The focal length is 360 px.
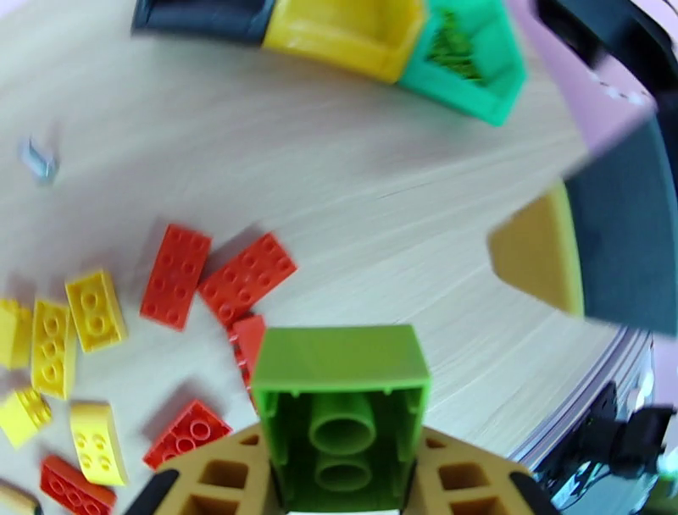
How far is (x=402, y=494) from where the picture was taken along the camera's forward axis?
0.223 feet

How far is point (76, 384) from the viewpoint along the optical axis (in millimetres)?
185

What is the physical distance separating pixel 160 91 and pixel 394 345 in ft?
0.913

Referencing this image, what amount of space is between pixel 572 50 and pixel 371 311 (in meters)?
0.223

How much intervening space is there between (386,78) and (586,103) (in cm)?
45.6

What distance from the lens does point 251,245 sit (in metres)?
0.227

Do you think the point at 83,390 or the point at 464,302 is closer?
the point at 83,390

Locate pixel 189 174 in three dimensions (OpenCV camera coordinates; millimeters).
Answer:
(-110, -66, 236)

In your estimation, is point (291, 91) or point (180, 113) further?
point (291, 91)

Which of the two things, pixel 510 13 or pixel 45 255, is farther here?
pixel 510 13

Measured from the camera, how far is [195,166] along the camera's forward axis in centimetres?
23.8

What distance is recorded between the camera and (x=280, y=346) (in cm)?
6.9

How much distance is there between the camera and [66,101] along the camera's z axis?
20.3cm

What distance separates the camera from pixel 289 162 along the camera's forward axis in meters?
0.263

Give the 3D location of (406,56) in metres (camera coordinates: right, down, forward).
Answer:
(0.055, -0.176, 0.259)

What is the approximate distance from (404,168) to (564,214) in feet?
0.771

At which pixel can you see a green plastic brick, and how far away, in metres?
(341, 399), 0.065 metres

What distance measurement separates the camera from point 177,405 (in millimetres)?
210
